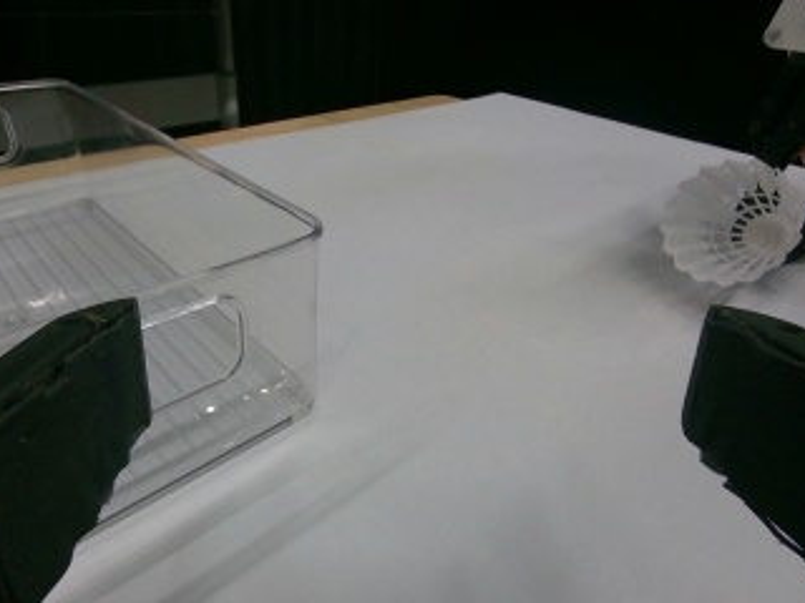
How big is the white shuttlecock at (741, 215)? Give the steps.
Physical span ≈ 7.6 cm
Endpoints: (675, 260), (790, 184)
Apparent span = sqrt((790 - 675)^2 + (260 - 184)^2) = 138 px
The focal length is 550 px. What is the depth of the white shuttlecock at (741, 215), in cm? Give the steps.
Distance = focal length * physical span / apparent span = 550 * 7.6 / 138 = 30.3 cm
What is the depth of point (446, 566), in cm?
16.4
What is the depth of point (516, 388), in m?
0.234
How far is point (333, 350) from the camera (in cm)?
24.8
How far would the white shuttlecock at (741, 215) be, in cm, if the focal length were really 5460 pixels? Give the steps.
Distance = focal length * physical span / apparent span = 5460 * 7.6 / 138 = 300.7 cm
